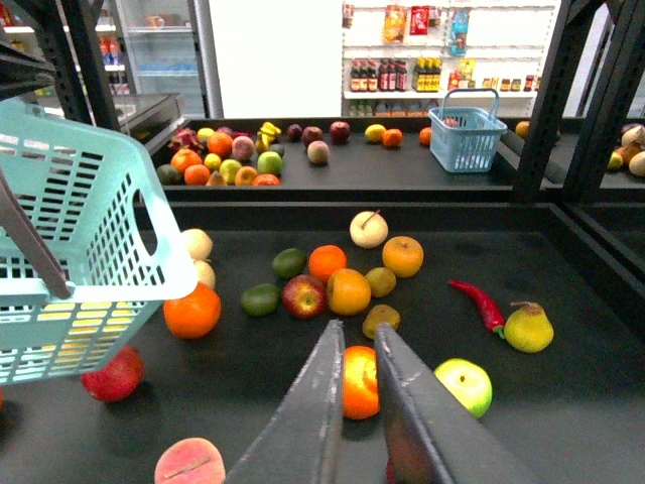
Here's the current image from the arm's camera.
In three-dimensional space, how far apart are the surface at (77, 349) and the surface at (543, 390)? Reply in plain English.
The real-world distance between the surface at (77, 349) and the surface at (543, 390) is approximately 629 mm.
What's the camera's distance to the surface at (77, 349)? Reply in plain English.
Relative to the camera, the surface at (77, 349) sits at a depth of 427 mm.
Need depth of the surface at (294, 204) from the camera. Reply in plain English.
From where the picture was taken, the surface at (294, 204) is about 988 mm away.
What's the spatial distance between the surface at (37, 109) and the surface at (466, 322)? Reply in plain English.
In the real scene, the surface at (37, 109) and the surface at (466, 322) are separated by 712 mm, point to point.
